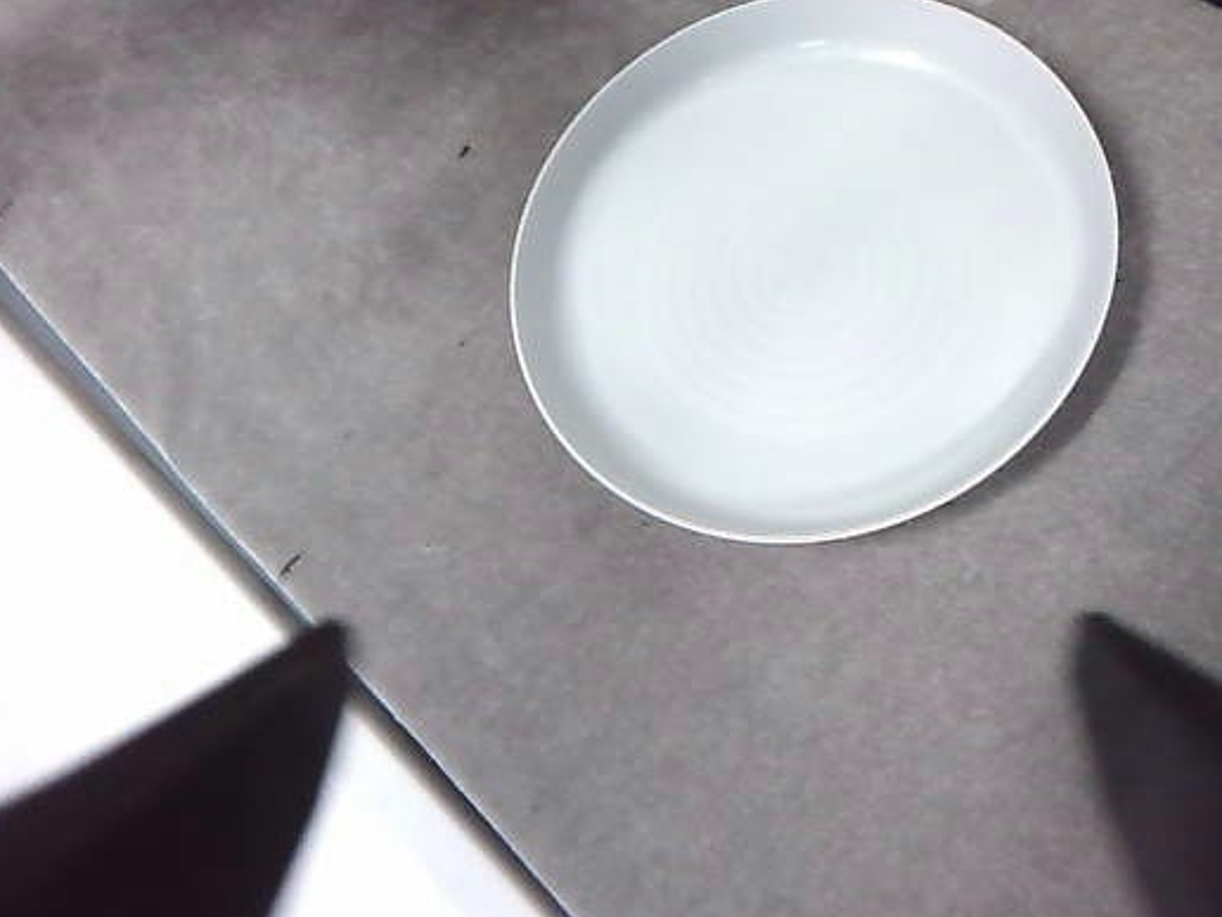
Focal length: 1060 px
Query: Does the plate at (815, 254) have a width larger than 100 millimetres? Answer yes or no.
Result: Yes.
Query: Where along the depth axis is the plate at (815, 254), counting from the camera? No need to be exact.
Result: Around 34 centimetres.
